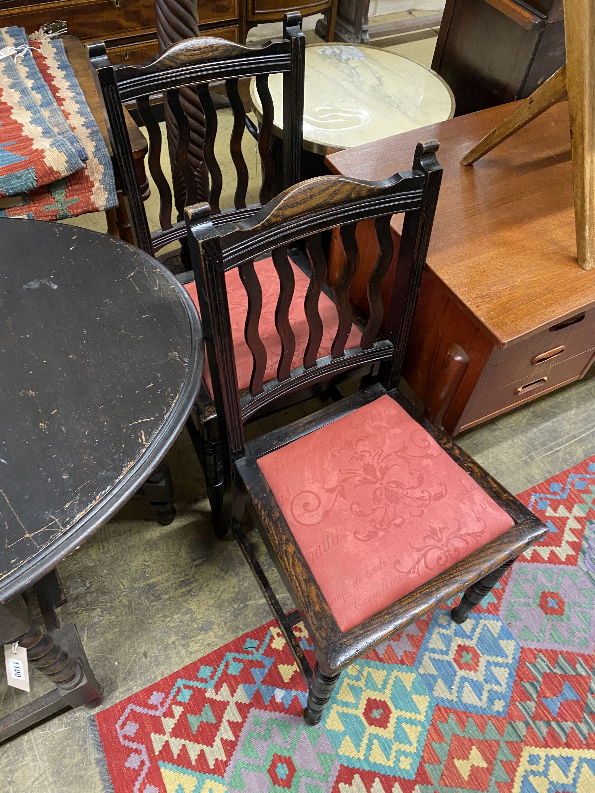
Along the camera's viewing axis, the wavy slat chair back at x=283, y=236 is 970 mm out.
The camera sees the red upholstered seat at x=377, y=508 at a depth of 1157 mm.
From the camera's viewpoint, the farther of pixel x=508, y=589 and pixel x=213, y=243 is pixel x=508, y=589.
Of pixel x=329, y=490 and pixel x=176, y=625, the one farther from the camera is pixel x=176, y=625.
